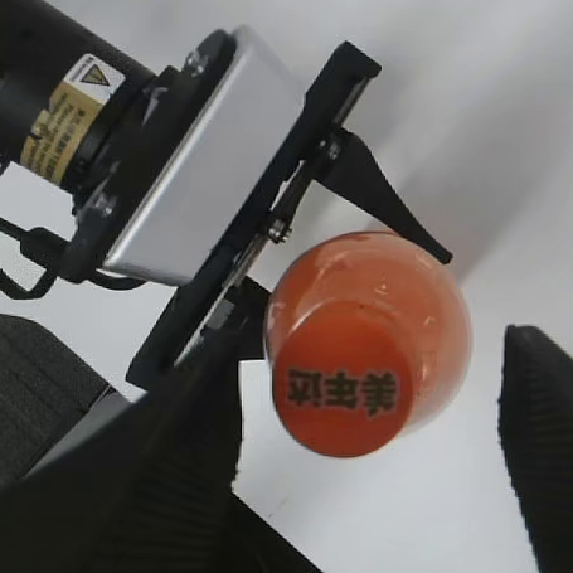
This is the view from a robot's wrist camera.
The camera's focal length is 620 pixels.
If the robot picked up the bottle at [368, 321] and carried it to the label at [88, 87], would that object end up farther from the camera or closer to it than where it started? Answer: farther
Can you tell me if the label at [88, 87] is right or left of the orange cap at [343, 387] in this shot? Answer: left
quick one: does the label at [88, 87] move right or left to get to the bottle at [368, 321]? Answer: right
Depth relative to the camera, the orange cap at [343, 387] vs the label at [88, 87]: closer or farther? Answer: closer
